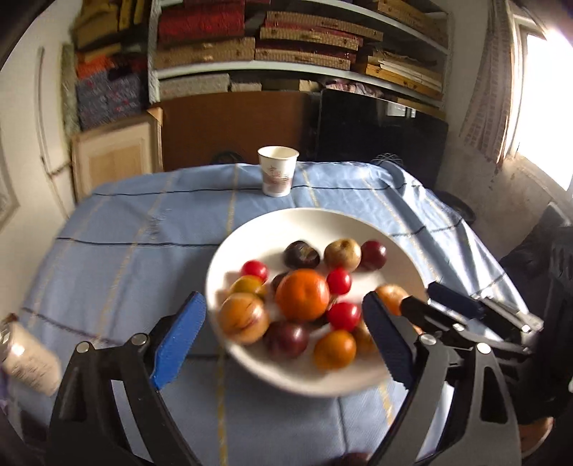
(1) Between the spot at (245, 384) and the spot at (430, 202), how far is it in centimeters?
Solution: I'd say 53 centimeters.
(2) Please report the distance between the lens and the spot at (246, 413). (in centimeters)
Solution: It's about 15 centimeters away.
(3) Estimate how far from the lens the spot at (214, 295) is. (in centimeters)
Solution: Depth: 20 centimeters.
(4) What's the z-distance of the spot at (430, 202) from the camera in centimeters?
Solution: It's about 45 centimeters away.
